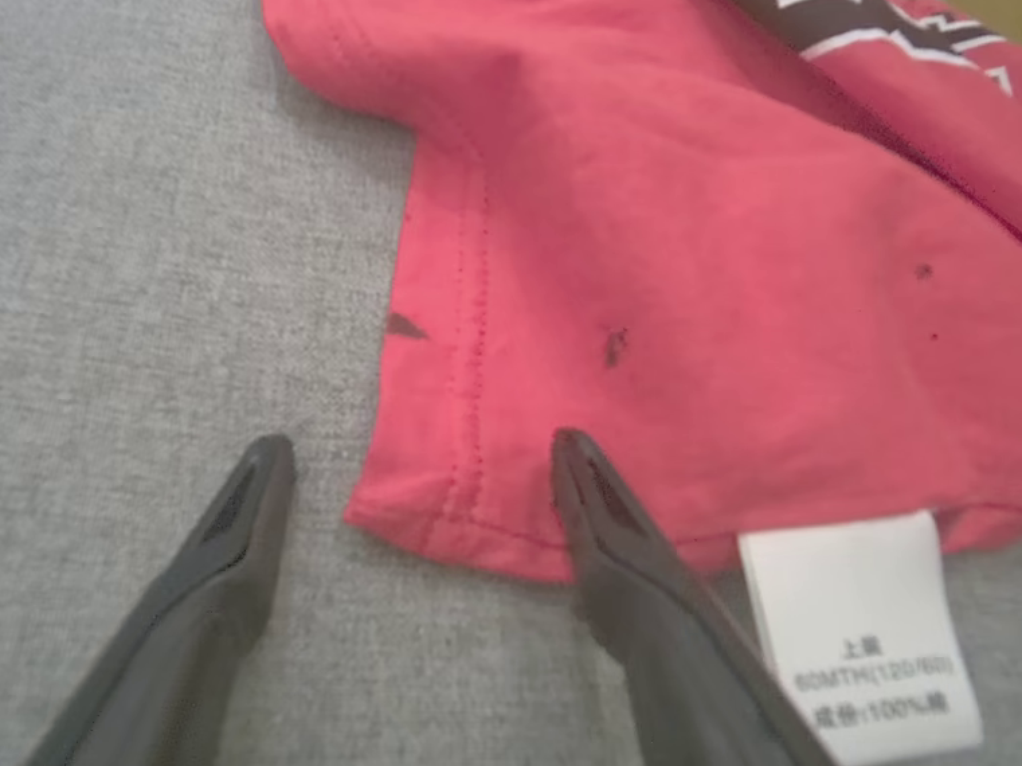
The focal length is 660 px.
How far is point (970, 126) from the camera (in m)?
0.13
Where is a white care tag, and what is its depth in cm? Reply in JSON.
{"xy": [856, 634], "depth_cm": 9.0}
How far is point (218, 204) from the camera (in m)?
0.12
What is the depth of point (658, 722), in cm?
7.1
